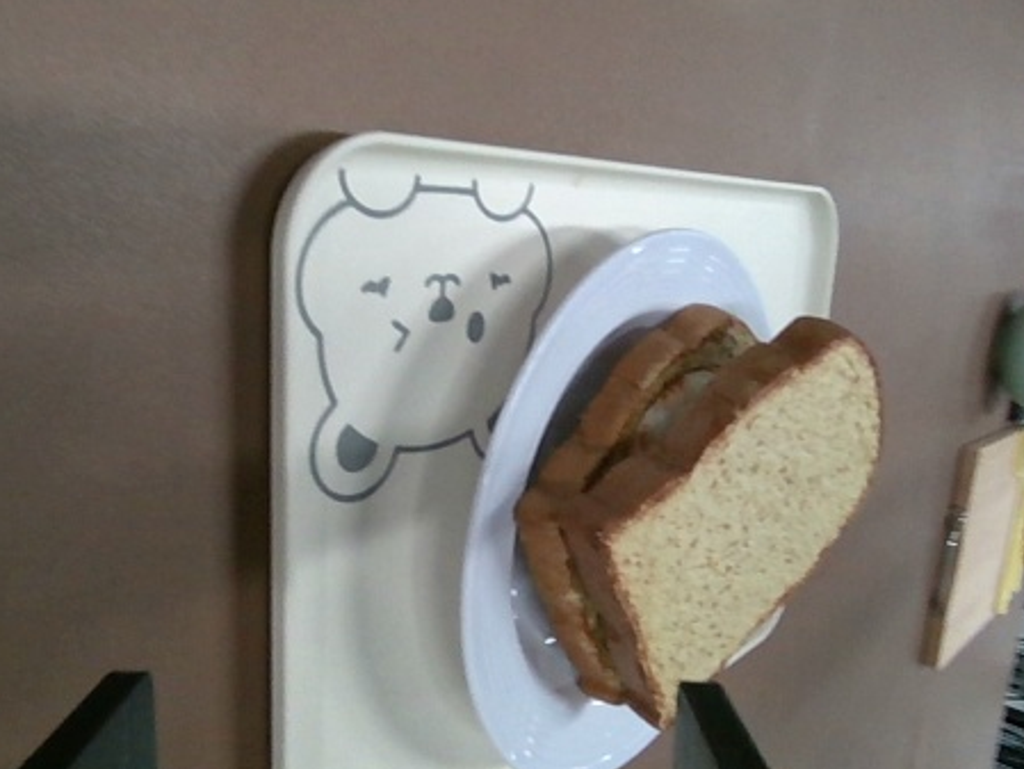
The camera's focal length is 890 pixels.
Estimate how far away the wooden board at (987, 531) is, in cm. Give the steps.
True span ~ 24.7 cm
Opposite edges: (965, 645), (1007, 430)
Span in the image = sqrt((1007 - 965)**2 + (645 - 430)**2) = 219 px
Distance from the camera = focal length * true span / span in the image = 890 * 24.7 / 219 = 100.4 cm
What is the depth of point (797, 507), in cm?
32.9
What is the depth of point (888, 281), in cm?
61.4
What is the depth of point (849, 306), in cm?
56.7
